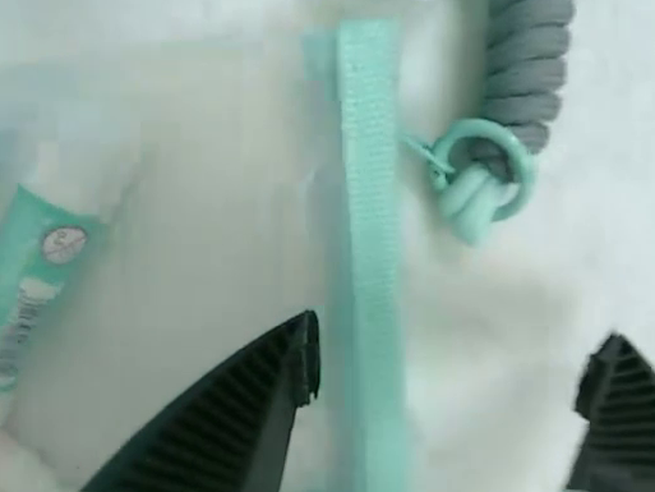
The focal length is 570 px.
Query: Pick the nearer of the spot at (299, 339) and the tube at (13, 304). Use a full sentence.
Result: Of the tube at (13, 304) and the spot at (299, 339), the one nearer the lens is the spot at (299, 339).
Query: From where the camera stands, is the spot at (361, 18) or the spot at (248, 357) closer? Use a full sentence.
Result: In the depth comparison of the spot at (361, 18) and the spot at (248, 357), the closer one is the spot at (248, 357).
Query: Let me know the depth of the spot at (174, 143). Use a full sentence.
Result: The camera is separated from the spot at (174, 143) by 15.5 cm.
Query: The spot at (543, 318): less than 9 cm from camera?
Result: no
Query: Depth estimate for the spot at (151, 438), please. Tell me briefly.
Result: The spot at (151, 438) sits 9.3 cm from the camera.
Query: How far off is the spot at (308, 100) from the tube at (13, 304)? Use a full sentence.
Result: The tube at (13, 304) and the spot at (308, 100) sit about 9.3 cm from each other.
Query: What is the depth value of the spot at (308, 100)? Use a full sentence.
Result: Measured from the camera, the spot at (308, 100) is 14.9 cm away.
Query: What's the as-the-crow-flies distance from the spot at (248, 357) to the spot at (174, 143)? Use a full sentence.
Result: The distance of the spot at (248, 357) from the spot at (174, 143) is about 6.8 cm.
